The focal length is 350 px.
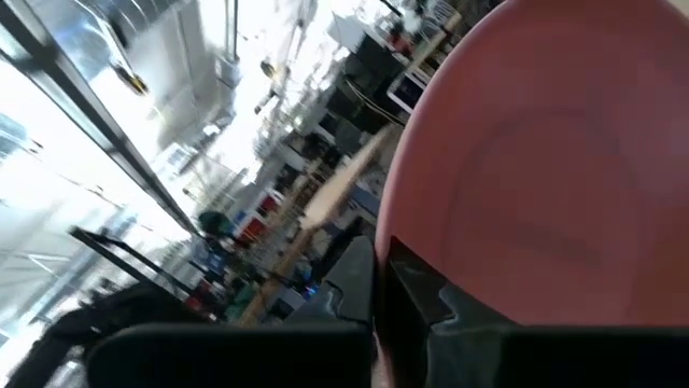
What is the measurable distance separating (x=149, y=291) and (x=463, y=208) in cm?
51.9

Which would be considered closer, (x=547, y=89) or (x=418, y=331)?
(x=418, y=331)

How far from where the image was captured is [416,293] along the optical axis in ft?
0.23

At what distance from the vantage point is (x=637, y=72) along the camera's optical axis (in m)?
0.15

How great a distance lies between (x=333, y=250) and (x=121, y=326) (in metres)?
2.21

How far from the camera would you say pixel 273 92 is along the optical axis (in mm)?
4927

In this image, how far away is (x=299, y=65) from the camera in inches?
190.37

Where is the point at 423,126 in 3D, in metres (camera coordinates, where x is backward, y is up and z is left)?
(-0.125, 0.023, -0.029)

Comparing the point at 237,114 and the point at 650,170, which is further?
the point at 237,114

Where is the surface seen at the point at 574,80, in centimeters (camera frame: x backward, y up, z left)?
(-15.0, 4.9, -10.1)

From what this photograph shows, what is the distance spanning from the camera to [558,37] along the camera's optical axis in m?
0.14

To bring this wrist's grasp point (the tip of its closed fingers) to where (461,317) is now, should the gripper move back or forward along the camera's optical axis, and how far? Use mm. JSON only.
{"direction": "back", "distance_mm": 49}

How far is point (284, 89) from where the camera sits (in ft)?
16.12

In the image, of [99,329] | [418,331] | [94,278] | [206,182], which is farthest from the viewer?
[206,182]

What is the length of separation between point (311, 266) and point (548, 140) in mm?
2653

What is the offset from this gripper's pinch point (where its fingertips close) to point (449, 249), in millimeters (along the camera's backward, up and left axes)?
(-31, -4, -32)

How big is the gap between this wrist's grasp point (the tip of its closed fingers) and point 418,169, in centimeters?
3.7

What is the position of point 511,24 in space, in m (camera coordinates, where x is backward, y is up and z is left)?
(-0.131, 0.063, -0.064)

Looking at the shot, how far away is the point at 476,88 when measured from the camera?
137 millimetres

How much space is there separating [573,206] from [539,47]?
7.1 centimetres

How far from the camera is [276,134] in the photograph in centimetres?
500.7

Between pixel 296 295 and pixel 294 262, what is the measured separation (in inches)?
8.01

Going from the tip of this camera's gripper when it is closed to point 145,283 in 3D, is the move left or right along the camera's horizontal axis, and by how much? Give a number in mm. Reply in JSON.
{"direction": "left", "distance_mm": 306}

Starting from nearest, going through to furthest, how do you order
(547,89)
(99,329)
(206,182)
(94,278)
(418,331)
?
(418,331) < (547,89) < (99,329) < (94,278) < (206,182)

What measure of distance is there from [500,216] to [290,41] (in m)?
5.14

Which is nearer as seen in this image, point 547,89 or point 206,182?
point 547,89

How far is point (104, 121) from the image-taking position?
8.357 feet
